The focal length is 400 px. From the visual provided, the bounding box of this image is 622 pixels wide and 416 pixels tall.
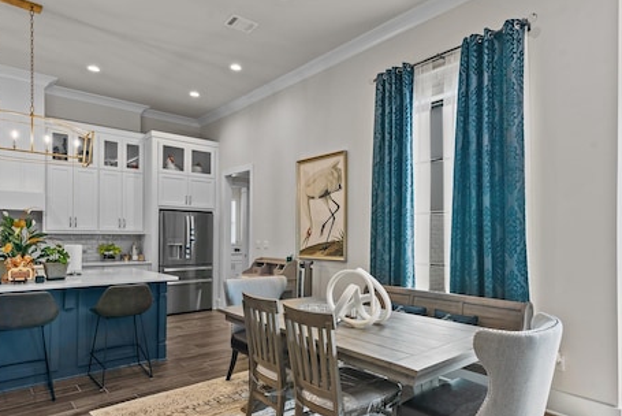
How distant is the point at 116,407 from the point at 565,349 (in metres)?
3.30

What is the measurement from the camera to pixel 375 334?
7.68 ft

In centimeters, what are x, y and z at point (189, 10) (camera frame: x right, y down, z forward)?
(-109, -180, 398)

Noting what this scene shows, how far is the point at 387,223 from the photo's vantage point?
3.79 m

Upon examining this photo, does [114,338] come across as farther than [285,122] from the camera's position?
No

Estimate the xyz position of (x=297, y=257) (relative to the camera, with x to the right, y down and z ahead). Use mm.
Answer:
(-154, 637, 5090)

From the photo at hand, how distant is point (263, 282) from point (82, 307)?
5.33ft

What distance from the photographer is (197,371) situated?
12.6 feet

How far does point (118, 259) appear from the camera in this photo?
21.1 ft

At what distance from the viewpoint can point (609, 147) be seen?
8.13 feet

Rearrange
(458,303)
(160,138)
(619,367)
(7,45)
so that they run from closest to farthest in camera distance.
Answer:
(619,367), (458,303), (7,45), (160,138)

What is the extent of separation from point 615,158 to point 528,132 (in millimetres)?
614

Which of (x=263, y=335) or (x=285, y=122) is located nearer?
(x=263, y=335)

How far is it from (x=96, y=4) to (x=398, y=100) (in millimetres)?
2844

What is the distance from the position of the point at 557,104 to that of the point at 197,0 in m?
3.12

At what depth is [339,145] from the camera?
4.58 meters

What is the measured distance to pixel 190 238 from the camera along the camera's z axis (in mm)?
6652

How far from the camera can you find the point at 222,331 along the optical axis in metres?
5.34

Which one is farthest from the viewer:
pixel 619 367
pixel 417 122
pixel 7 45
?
pixel 7 45

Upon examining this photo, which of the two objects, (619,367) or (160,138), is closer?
(619,367)

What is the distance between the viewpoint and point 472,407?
5.86ft

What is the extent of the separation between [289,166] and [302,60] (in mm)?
1285

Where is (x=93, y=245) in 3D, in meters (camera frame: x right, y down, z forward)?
(-3.25, 0.59, 6.45)
